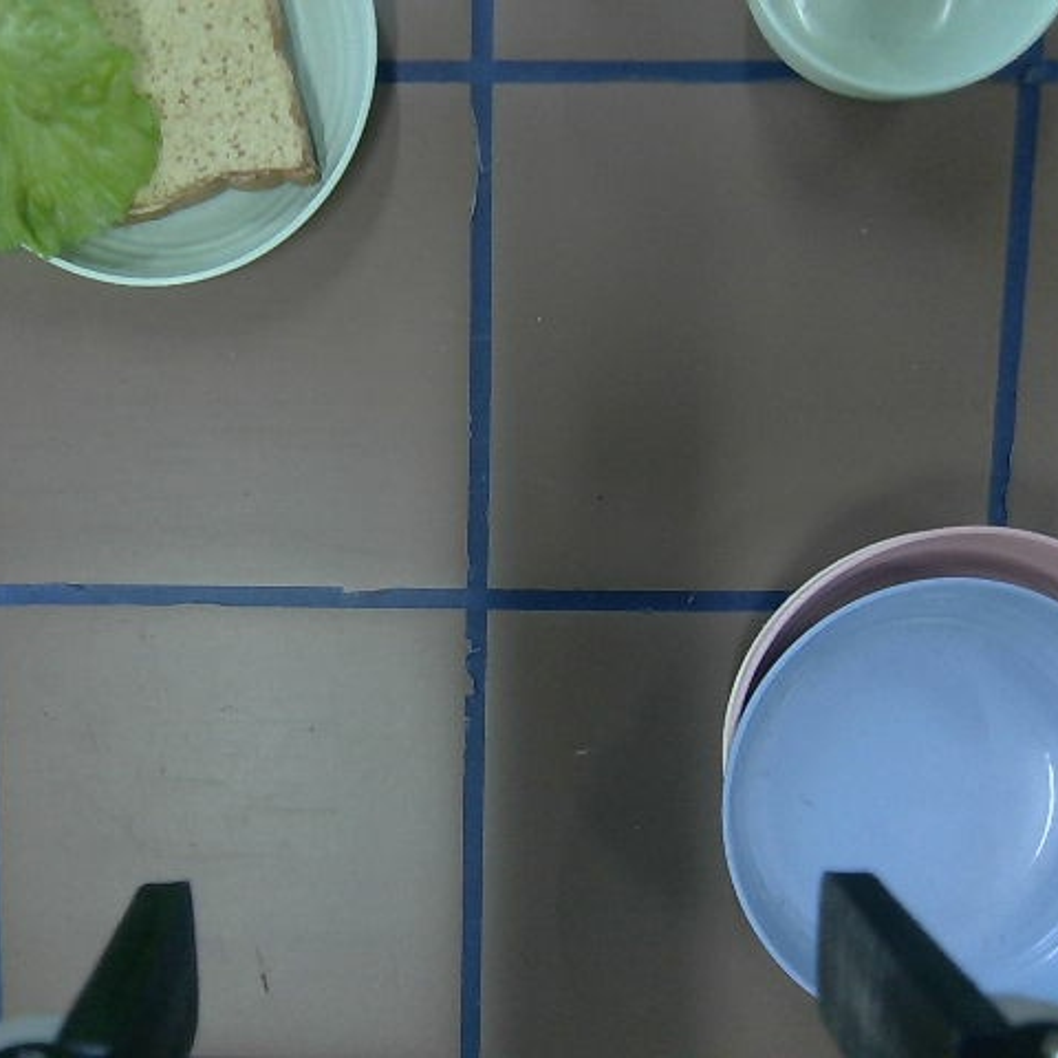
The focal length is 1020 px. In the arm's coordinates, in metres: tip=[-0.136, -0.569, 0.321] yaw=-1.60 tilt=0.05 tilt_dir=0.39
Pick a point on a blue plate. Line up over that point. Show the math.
Blue plate: pixel (931, 743)
Going straight down, the gripper lands at: (467, 608)
Offset right in the image ≈ 0.219 m
Offset up in the image ≈ -0.067 m
Image right, in the arm's axes = (cos(yaw), sin(yaw)) = (cos(-1.60), sin(-1.60)) = (-0.029, -1.000)
Image up, in the arm's axes = (-sin(yaw), cos(yaw)) = (1.000, -0.029)
Move = offset right × image right + offset up × image up = 0.219 × (-0.029, -1.000) + (-0.067) × (1.000, -0.029) = (-0.073, -0.217) m
New position = tip + move = (-0.136, -0.569) + (-0.073, -0.217) = (-0.209, -0.786) m
Length of the move = √((-0.073)² + (-0.217)²) = 0.229 m
Lined up to begin with (within 0.02 m)? 0.229 ≥ 0.02, so no
